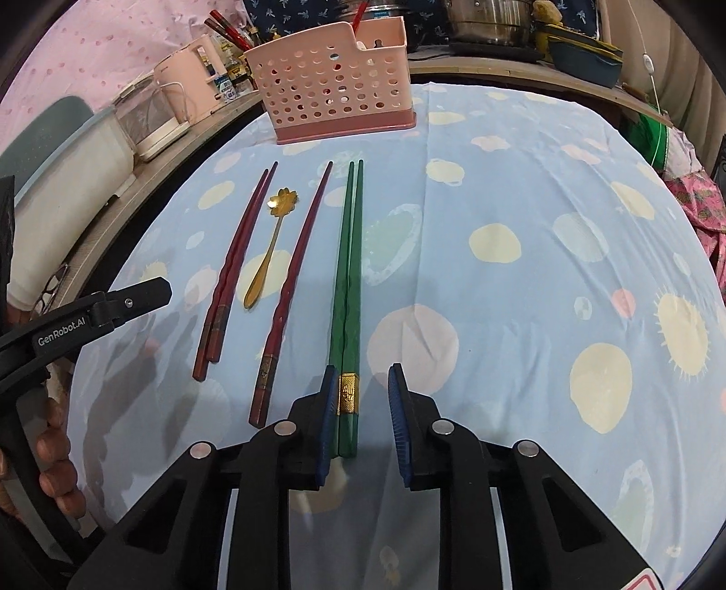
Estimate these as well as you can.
dist the green chopsticks at (347,280) to the holder at (336,90): 24 cm
the green chopsticks z distance from camera: 17 cm
